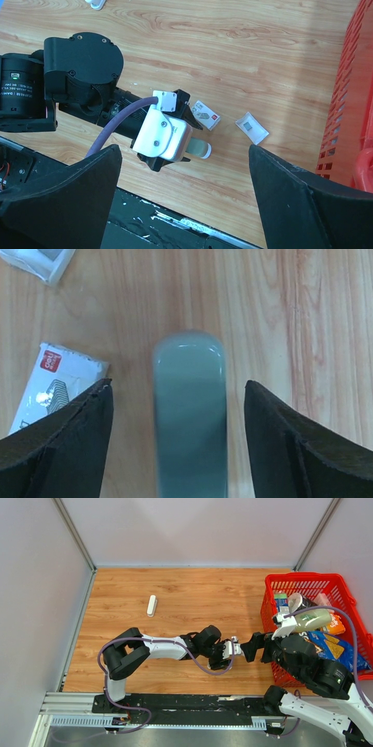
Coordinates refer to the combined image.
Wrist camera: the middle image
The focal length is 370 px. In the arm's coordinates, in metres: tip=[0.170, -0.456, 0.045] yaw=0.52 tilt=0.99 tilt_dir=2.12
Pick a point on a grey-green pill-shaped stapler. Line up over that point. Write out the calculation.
Grey-green pill-shaped stapler: at (190, 426)
Where the gripper would land: (177, 388)
Error right in the picture: about 0.006 m
Error up in the picture: about -0.014 m
Picture right, in the arm's axes = (cos(yaw), sin(yaw)) = (cos(0.52), sin(0.52)) = (0.868, 0.497)
Picture up, in the arm's axes = (-sin(yaw), cos(yaw)) = (-0.497, 0.868)
Move = error right * picture right + error up * picture up = 0.006 * (0.868, 0.497) + (-0.014) * (-0.497, 0.868) = (0.012, -0.009) m
Target = tip + move = (0.170, -0.456) + (0.012, -0.009) = (0.182, -0.465) m
Length of the move = sqrt(0.012^2 + (-0.009)^2) = 0.015 m
Lined up to begin with (within 0.02 m)? 0.015 < 0.02, so yes
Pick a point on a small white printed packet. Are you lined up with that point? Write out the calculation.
Small white printed packet: at (58, 386)
Where the gripper would land: (177, 388)
Error right in the picture: about -0.053 m
Error up in the picture: about -0.001 m
Picture right, in the arm's axes = (cos(yaw), sin(yaw)) = (cos(0.52), sin(0.52)) = (0.868, 0.497)
Picture up, in the arm's axes = (-sin(yaw), cos(yaw)) = (-0.497, 0.868)
Move = error right * picture right + error up * picture up = -0.053 * (0.868, 0.497) + (-0.001) * (-0.497, 0.868) = (-0.046, -0.027) m
Target = tip + move = (0.170, -0.456) + (-0.046, -0.027) = (0.124, -0.483) m
Length of the move = sqrt((-0.046)^2 + (-0.027)^2) = 0.053 m
Lined up (within 0.02 m)? 0.053 >= 0.02, so no
